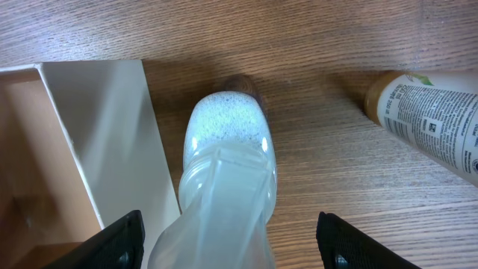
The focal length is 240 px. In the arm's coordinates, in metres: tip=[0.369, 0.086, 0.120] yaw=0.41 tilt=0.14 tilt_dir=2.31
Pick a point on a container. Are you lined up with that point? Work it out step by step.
Container: pixel (420, 103)
Going straight down, the gripper lands at: (244, 130)
Error right in the image ≈ 0.104 m
Error up in the image ≈ 0.038 m
Image right, in the arm's axes = (cos(yaw), sin(yaw)) = (cos(0.41), sin(0.41)) = (0.917, 0.399)
Image up, in the arm's axes = (-sin(yaw), cos(yaw)) = (-0.399, 0.917)
Move = error right * image right + error up * image up = 0.104 * (0.917, 0.399) + 0.038 * (-0.399, 0.917) = (0.080, 0.076) m
New position = tip + move = (0.369, 0.086) + (0.080, 0.076) = (0.449, 0.162) m
Distance to move = sqrt(0.080^2 + 0.076^2) = 0.110 m
Lined up (within 0.02 m)? 0.110 >= 0.02, so no
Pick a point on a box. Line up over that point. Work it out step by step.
Box: pixel (85, 172)
Going straight down, the gripper lands at: (244, 130)
Error right in the image ≈ -0.078 m
Error up in the image ≈ 0.007 m, after correcting for the viewing angle (in raw pixels, the point is below the landing spot)
Image right, in the arm's axes = (cos(yaw), sin(yaw)) = (cos(0.41), sin(0.41)) = (0.917, 0.399)
Image up, in the arm's axes = (-sin(yaw), cos(yaw)) = (-0.399, 0.917)
Move = error right * image right + error up * image up = -0.078 * (0.917, 0.399) + 0.007 * (-0.399, 0.917) = (-0.074, -0.025) m
New position = tip + move = (0.369, 0.086) + (-0.074, -0.025) = (0.295, 0.061) m
Distance to move = sqrt((-0.074)^2 + (-0.025)^2) = 0.078 m
Lined up before the move (within 0.02 m)? 0.078 >= 0.02, so no
